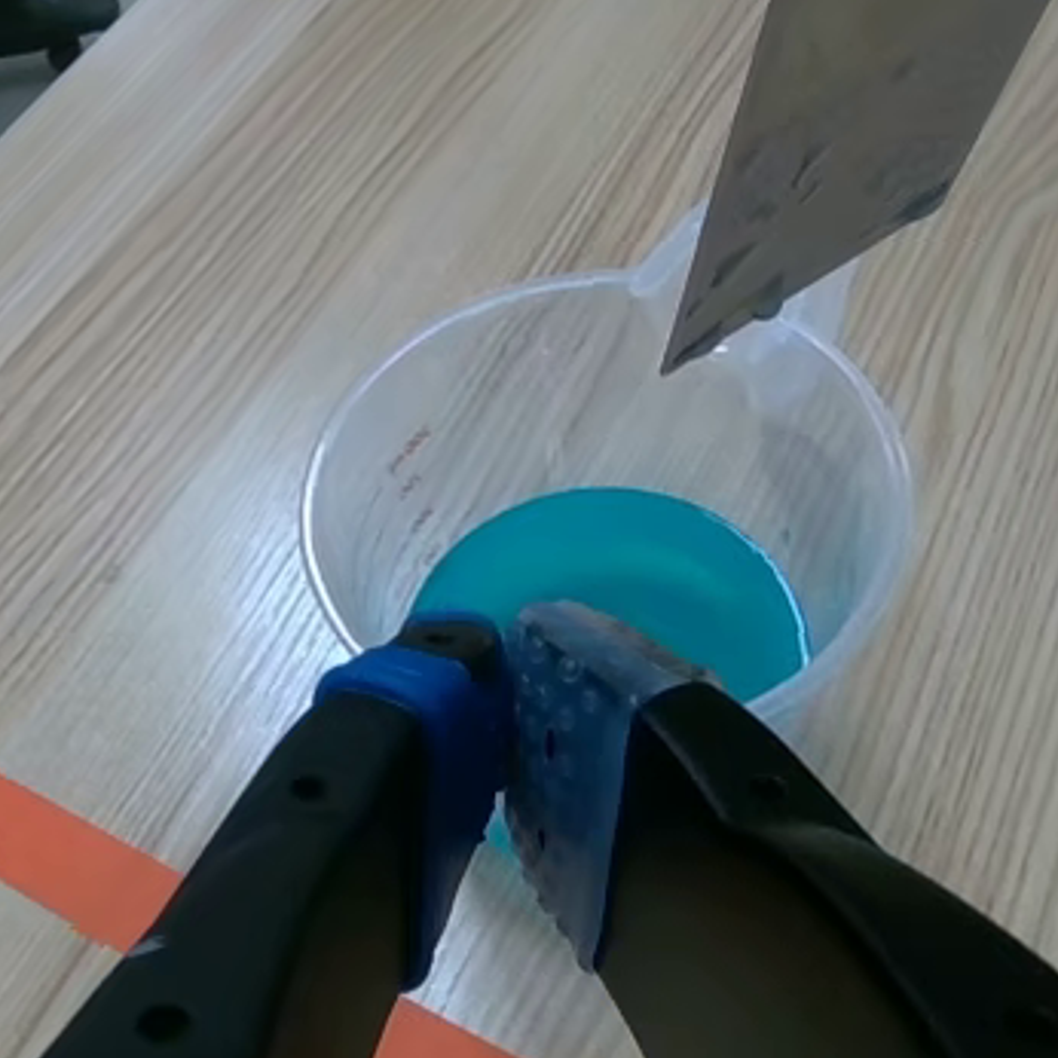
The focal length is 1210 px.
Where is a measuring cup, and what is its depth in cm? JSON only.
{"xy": [530, 399], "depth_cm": 23.4}
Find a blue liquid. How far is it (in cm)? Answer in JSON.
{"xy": [652, 561], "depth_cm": 25.4}
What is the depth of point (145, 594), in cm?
30.4
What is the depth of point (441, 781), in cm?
10.7
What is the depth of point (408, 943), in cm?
10.8
